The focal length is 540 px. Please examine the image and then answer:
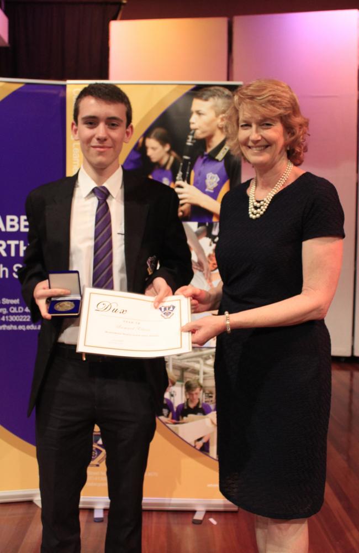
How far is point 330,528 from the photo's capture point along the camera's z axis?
2.90 metres

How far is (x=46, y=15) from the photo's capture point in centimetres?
739

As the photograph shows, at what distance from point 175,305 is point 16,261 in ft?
4.56

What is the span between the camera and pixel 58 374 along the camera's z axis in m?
1.90

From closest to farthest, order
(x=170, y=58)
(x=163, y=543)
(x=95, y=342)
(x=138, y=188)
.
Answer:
1. (x=95, y=342)
2. (x=138, y=188)
3. (x=163, y=543)
4. (x=170, y=58)

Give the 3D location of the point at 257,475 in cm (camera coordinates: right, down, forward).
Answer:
(25, 65, 176)

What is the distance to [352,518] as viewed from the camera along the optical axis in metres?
3.00

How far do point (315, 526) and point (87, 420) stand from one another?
1.70 meters

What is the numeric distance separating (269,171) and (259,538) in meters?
1.27

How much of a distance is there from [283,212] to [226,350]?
50 centimetres

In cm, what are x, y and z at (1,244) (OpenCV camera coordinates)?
(-93, -17, 284)

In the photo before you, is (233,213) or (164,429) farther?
(164,429)

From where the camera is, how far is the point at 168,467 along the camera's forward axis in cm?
299

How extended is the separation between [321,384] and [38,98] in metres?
2.02

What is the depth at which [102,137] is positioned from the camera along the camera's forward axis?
1841 mm

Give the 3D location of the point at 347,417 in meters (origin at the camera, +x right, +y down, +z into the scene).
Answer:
(1.45, 1.22, 4.70)

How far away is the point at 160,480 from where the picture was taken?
118 inches

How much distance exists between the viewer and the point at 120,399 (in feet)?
6.17

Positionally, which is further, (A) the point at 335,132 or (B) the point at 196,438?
(A) the point at 335,132

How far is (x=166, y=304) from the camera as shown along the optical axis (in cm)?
179

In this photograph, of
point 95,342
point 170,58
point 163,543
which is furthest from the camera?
point 170,58

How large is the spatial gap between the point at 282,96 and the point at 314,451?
3.64 feet

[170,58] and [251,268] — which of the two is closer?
[251,268]
